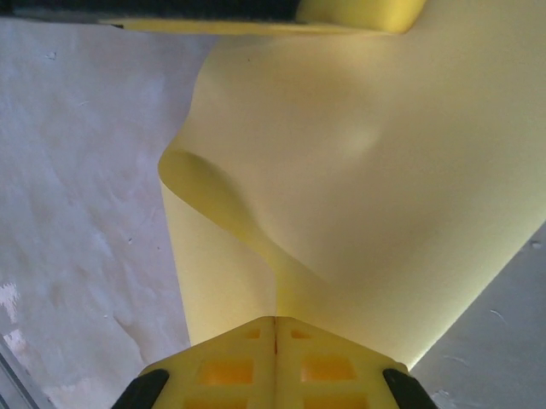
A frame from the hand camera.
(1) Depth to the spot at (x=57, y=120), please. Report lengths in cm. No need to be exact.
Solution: I'd estimate 16cm.
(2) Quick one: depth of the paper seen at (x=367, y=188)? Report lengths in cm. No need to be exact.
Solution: Somewhere near 9cm.
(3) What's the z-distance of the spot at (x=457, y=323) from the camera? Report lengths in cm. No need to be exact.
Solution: 8cm, roughly.
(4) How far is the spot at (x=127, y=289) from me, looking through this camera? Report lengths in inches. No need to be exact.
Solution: 6in from the camera.
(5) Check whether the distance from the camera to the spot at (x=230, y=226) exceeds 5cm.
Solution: Yes
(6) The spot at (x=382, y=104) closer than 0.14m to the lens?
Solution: Yes
